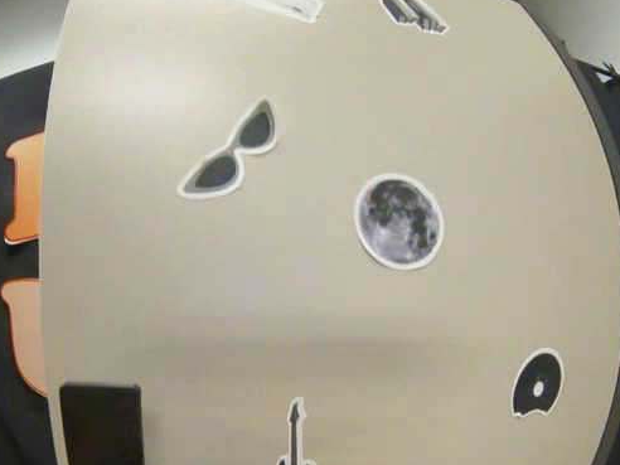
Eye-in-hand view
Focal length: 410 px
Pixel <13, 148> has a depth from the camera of 827 mm.
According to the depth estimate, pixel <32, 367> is 647 mm from the camera.
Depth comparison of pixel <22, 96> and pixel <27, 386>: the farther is pixel <22, 96>.
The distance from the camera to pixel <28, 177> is 790 mm.
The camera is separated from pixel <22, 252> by 739 mm.
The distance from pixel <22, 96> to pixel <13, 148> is 217 mm.
